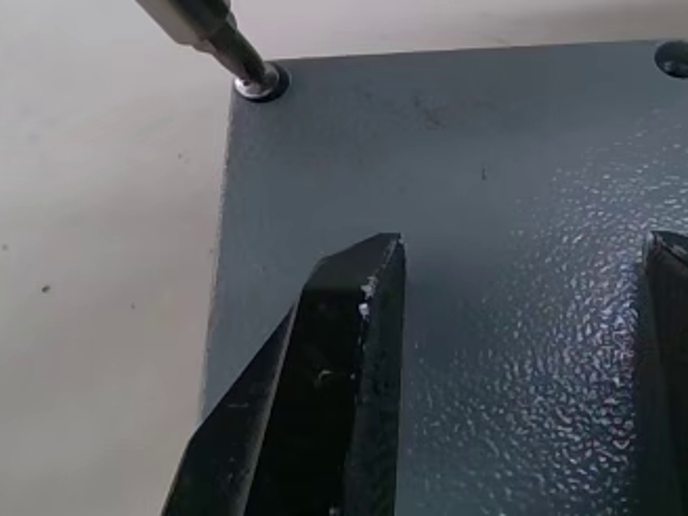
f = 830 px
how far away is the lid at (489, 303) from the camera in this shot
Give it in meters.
0.098 m
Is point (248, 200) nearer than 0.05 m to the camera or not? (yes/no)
no
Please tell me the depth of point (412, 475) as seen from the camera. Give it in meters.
0.094 m
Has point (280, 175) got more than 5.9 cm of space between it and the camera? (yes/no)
yes
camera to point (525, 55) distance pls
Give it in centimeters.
11.6 cm
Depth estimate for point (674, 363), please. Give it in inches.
3.4 in
